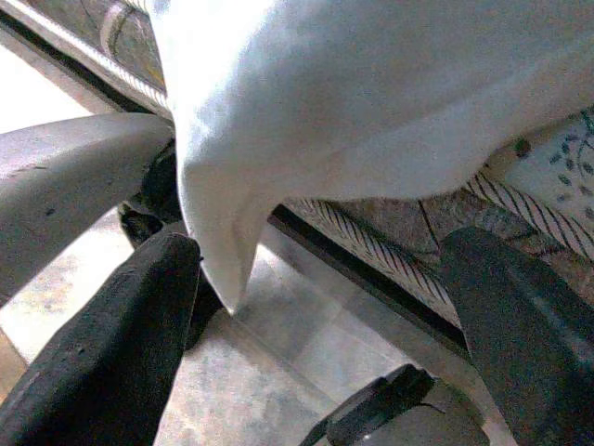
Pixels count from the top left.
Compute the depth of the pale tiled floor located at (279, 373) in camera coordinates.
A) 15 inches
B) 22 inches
B)
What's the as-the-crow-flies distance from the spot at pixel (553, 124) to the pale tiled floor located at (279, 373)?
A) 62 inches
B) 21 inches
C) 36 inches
B)
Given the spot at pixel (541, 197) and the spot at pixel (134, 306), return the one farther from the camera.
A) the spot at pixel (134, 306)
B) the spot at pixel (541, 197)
B)
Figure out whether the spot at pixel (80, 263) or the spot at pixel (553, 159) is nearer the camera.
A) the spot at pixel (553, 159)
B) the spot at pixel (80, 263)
A)
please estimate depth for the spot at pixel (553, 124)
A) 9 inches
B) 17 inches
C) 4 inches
C)
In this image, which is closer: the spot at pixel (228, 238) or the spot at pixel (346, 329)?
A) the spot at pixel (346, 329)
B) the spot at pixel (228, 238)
B)
